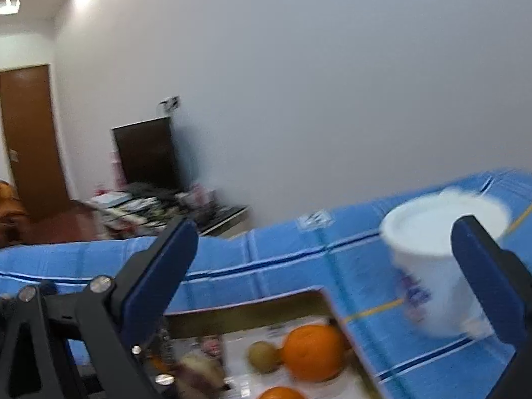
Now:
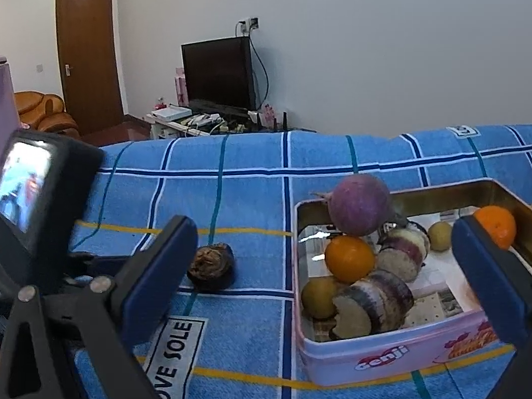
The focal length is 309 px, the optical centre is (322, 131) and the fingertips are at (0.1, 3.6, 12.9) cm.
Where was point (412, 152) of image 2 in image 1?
[244, 256]
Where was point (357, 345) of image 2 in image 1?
out of view
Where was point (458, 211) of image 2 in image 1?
[291, 323]
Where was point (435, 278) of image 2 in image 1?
out of view
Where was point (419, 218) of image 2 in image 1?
[241, 333]
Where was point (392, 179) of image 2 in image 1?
[221, 289]
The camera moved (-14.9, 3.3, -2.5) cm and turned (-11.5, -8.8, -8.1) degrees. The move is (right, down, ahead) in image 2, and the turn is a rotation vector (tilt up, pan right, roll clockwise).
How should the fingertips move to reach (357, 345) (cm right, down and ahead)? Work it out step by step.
Same point in image 1: out of view, so can't triangulate
Depth by eye: about 12.5 cm
Right of the camera: about 1.7 cm
Down from the camera: about 10.6 cm
From the fingertips = (right, down, depth) - fingertips = (1.7, 10.6, 12.5) - (0.1, 3.6, 12.9) = (1.6, 7.0, -0.4) cm
Would the fingertips close on that exact spot? no
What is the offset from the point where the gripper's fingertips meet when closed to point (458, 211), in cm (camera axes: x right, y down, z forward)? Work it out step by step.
Same point in image 1: (291, 323)
Lens distortion: too large to triangulate
Depth by eye: about 28.9 cm
Right of the camera: about 14.1 cm
Down from the camera: about 8.2 cm
From the fingertips = (right, down, depth) - fingertips = (14.1, 8.2, 28.9) - (0.1, 3.6, 12.9) = (14.0, 4.6, 16.0) cm
Would the fingertips close on that exact spot? no
